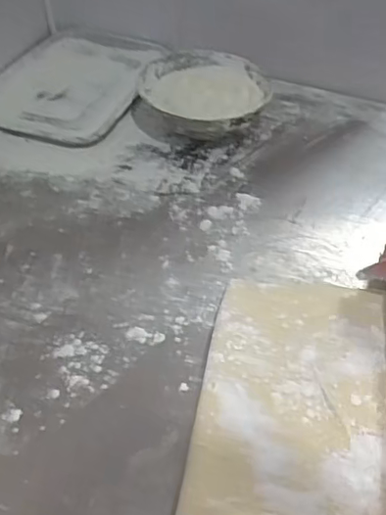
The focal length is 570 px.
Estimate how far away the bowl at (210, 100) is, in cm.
82.2
